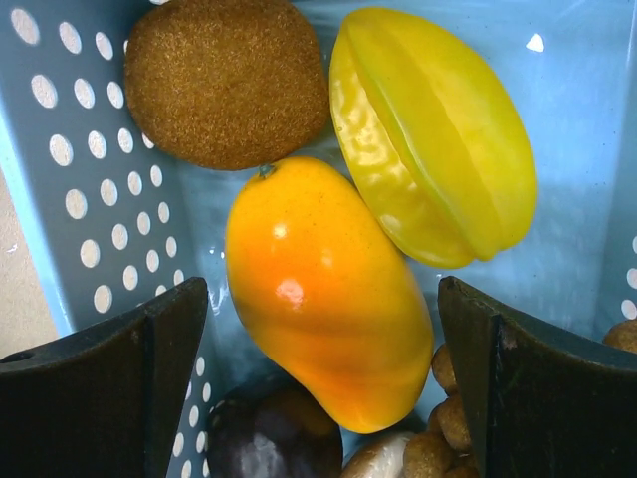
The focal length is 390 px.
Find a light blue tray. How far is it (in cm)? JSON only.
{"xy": [560, 54], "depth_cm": 15.2}
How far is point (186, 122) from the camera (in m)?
0.123
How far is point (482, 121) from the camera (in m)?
0.121
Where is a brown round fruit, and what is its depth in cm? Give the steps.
Location: (226, 82)
Edge pixels: (124, 85), (326, 85)
Size in the image = 326 - 124 = 202 px
Physical size: about 6.5 cm
Distance from the camera = focal length * physical size / size in the image = 390 * 6.5 / 202 = 12.5 cm
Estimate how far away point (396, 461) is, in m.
0.186
